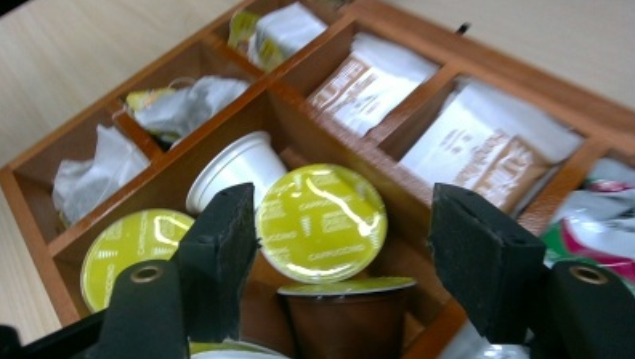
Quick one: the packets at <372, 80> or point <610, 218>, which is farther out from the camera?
the packets at <372, 80>
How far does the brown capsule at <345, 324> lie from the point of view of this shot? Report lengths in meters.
0.114 m
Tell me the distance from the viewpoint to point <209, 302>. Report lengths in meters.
0.069 m
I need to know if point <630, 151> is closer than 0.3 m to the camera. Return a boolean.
true
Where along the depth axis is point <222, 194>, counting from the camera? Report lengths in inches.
3.6 in
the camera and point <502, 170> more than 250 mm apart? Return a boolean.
false
